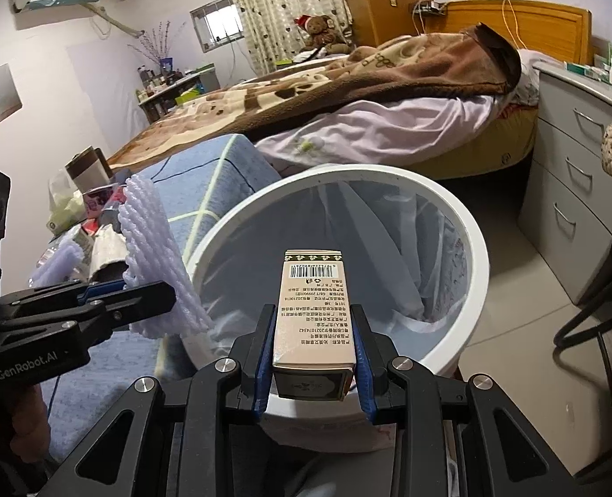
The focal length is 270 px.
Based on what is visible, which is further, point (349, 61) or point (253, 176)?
point (349, 61)

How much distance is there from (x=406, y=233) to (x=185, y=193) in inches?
11.64

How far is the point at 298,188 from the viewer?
11.23 inches

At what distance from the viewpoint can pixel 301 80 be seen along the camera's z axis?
93.0cm

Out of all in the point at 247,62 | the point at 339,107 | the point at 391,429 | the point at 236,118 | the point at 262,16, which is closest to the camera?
the point at 391,429

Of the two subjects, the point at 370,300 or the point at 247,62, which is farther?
the point at 247,62

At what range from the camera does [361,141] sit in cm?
56.6

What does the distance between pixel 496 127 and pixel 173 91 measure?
2673mm

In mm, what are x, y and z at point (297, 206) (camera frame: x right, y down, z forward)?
(-9, -46, 291)

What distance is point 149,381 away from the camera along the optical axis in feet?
0.21

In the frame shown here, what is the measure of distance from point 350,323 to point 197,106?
59.17 inches

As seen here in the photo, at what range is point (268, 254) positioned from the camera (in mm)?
290

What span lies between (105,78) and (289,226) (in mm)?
2503

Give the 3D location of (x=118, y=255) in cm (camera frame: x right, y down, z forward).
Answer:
(-21.8, 0.9, 26.2)

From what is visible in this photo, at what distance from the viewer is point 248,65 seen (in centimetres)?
222.5

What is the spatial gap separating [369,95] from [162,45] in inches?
106.03

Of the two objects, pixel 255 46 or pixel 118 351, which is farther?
pixel 255 46

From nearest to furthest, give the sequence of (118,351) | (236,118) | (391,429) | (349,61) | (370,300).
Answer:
(391,429), (118,351), (370,300), (236,118), (349,61)

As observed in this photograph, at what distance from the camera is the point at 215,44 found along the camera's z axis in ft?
6.78

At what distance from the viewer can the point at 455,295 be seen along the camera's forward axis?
188 millimetres

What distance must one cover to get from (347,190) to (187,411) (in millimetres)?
258

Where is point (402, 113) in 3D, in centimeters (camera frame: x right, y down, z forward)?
(22.2, -31.2, 54.5)

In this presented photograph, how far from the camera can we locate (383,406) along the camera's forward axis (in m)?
0.07
